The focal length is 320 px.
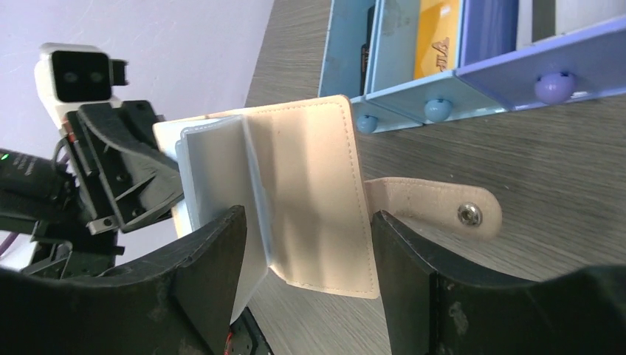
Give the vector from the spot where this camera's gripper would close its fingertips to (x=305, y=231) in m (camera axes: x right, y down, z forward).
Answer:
(-0.001, 0.010, 0.011)

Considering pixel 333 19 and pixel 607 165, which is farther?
pixel 333 19

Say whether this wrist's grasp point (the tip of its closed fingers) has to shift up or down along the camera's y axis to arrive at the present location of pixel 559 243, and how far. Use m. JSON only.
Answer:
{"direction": "down", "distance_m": 0.023}

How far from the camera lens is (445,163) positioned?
0.880ft

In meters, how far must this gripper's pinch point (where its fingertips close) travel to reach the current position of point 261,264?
0.045

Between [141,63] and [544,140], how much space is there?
678 millimetres

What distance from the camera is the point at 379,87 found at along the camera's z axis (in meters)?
0.254

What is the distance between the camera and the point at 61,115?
0.817 feet

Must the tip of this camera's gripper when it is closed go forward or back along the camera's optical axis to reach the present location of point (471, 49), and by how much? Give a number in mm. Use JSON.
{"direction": "forward", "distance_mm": 42}

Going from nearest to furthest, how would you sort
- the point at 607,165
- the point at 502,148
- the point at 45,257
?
1. the point at 607,165
2. the point at 502,148
3. the point at 45,257

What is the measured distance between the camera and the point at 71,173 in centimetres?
29.5

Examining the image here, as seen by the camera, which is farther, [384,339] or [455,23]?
[384,339]

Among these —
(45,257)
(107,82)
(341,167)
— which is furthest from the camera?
(45,257)

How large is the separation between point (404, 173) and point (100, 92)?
10.92 inches

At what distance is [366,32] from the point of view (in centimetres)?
34.2

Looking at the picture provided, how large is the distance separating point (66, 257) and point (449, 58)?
1.290 ft

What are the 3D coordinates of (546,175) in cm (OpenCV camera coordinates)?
(15.1, -0.2, 20.6)

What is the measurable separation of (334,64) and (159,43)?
1.570ft

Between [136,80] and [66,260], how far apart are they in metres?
0.439

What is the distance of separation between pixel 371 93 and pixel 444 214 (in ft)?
0.464

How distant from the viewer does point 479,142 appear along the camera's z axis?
0.247m

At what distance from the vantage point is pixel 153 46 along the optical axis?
62.8 centimetres

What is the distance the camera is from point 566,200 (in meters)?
0.195

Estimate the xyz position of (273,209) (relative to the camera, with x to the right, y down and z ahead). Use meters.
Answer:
(-0.022, 0.016, 0.168)

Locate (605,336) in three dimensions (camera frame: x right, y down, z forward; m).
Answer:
(0.032, 0.017, 0.035)

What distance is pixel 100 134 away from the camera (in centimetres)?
22.7

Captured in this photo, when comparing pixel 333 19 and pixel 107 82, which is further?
pixel 333 19
